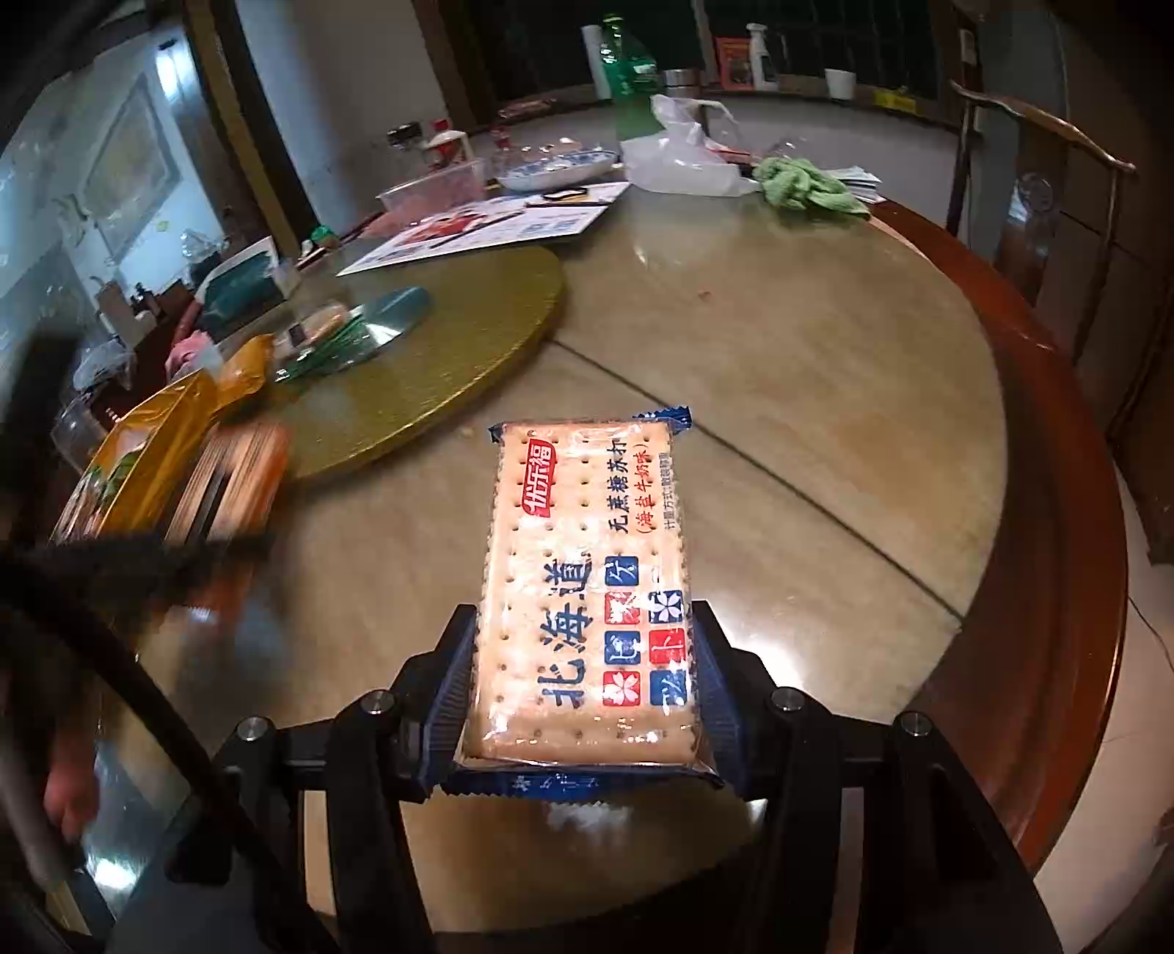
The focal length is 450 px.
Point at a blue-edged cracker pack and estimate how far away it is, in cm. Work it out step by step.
Pixel: (587, 558)
Edge pixels: (482, 592), (692, 598)
Span in pixels = sqrt((692 - 482)^2 + (598 - 592)^2) = 210 px
Physical span: about 5.5 cm
Distance from the camera = focal length * physical span / span in pixels = 450 * 5.5 / 210 = 11.8 cm
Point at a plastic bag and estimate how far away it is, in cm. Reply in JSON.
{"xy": [682, 158], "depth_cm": 33.6}
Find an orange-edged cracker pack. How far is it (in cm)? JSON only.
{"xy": [242, 477], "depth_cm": 17.5}
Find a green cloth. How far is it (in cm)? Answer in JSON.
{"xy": [807, 187], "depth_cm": 31.5}
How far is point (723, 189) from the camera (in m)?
0.366
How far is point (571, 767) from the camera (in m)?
0.088
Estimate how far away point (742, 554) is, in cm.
16.2
